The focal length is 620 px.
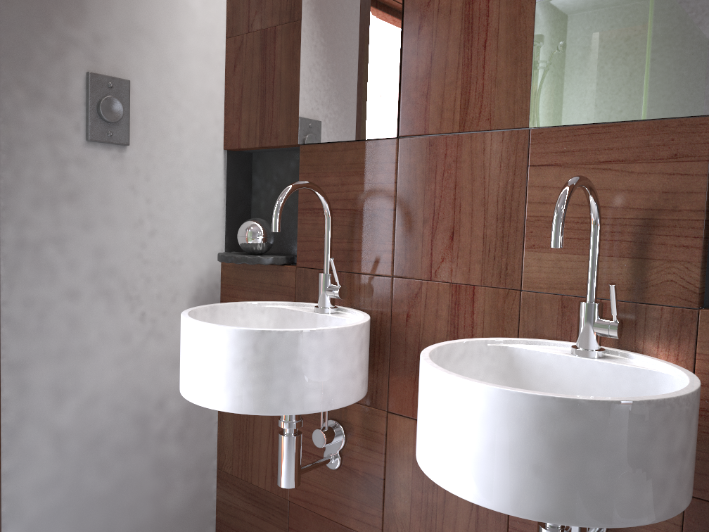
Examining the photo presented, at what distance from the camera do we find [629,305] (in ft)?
3.63

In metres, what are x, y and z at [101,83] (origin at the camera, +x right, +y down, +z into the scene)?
(-0.61, -0.44, 1.51)

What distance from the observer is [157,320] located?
1.69 m

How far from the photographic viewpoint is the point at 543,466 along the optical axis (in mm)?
798

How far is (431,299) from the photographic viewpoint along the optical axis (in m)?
1.37

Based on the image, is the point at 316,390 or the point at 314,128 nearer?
the point at 316,390

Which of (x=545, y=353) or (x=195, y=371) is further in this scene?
(x=195, y=371)

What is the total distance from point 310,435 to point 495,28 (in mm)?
1067

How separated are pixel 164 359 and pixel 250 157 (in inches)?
25.5

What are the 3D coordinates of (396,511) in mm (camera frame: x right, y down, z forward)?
(98, 571, 1455)

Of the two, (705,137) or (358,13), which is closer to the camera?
(705,137)

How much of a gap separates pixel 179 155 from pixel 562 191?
3.62 feet

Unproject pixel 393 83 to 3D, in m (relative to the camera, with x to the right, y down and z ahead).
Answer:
(0.09, -0.41, 1.41)

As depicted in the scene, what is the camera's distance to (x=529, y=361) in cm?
115

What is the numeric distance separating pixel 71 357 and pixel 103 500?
397 millimetres

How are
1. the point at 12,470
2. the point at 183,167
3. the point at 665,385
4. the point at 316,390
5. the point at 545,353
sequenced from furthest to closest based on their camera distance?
1. the point at 183,167
2. the point at 12,470
3. the point at 316,390
4. the point at 545,353
5. the point at 665,385

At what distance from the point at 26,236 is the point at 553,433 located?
3.97 ft

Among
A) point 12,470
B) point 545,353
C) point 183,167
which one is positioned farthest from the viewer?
point 183,167

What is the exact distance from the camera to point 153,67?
163 cm

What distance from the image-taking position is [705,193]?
3.36 ft

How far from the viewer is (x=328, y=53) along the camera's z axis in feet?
5.05

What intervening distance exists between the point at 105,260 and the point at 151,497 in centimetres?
67

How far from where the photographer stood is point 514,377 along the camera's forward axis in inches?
45.8
